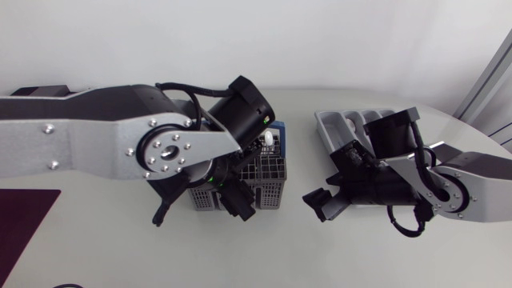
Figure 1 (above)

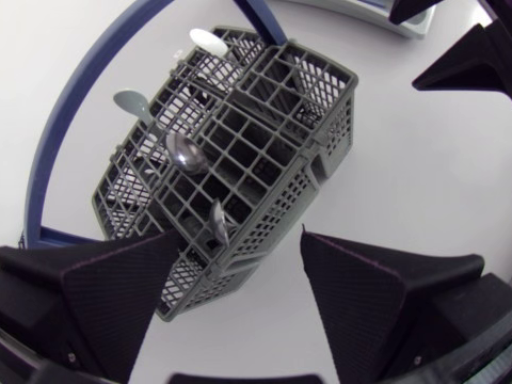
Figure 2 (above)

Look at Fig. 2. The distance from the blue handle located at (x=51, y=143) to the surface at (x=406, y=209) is 29 cm.
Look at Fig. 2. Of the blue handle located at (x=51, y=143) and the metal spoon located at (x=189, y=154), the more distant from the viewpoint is the metal spoon.
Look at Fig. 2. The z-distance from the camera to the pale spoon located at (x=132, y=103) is 17 cm.
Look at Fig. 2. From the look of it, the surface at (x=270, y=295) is 25 cm from the camera.
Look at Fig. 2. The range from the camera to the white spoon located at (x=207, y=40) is 16 cm.
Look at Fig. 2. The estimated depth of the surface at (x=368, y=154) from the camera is 24 cm.
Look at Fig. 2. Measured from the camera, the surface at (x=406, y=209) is 21 cm away.
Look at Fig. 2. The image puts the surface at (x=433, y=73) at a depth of 11 cm.
